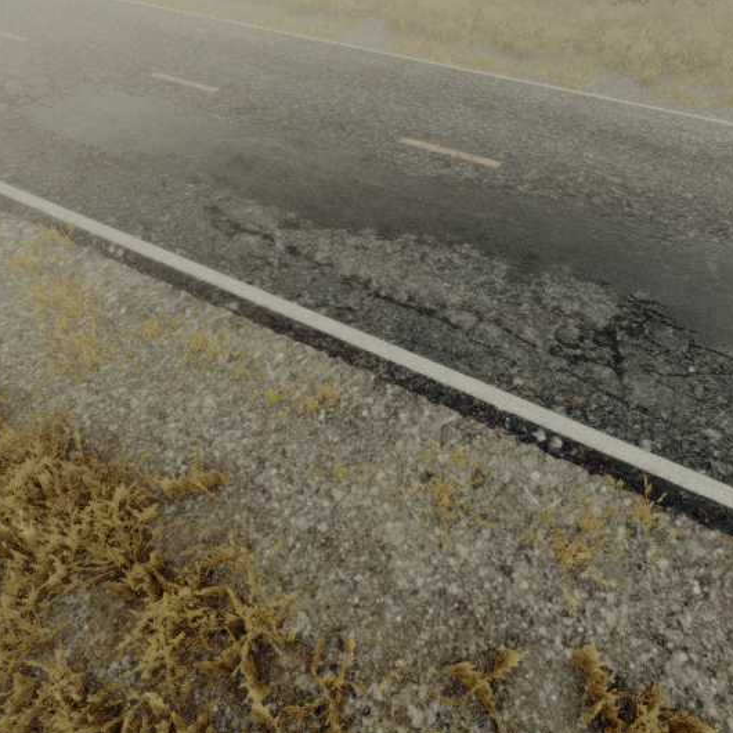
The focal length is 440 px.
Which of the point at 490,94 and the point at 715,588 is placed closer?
the point at 715,588

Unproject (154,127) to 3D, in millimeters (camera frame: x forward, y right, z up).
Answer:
(6554, -3225, 3631)

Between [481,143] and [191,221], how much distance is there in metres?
4.29

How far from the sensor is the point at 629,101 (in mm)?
8109

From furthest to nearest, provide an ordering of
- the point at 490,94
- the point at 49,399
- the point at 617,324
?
the point at 490,94 > the point at 617,324 > the point at 49,399

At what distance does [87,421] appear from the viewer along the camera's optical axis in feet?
12.5

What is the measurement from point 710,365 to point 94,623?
5.28 meters

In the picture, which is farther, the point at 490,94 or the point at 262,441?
the point at 490,94

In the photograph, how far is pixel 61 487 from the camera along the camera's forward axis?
323cm

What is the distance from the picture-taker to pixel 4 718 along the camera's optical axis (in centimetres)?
250

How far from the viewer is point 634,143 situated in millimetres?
6617

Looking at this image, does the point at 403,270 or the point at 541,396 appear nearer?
the point at 541,396

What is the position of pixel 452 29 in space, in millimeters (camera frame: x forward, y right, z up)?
(9954, 1988, 7787)

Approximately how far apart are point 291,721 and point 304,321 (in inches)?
120

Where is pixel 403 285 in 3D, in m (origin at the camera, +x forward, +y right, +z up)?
(4.62, 0.38, 0.86)

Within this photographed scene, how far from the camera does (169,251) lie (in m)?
4.95

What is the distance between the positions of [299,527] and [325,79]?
25.8 ft

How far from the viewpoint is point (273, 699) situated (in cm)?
271

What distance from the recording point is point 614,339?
4216 mm

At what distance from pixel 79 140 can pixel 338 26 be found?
24.2 feet

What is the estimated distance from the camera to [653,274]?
474cm

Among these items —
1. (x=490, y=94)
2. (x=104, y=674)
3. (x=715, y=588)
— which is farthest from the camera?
(x=490, y=94)

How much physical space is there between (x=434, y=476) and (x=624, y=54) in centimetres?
1039
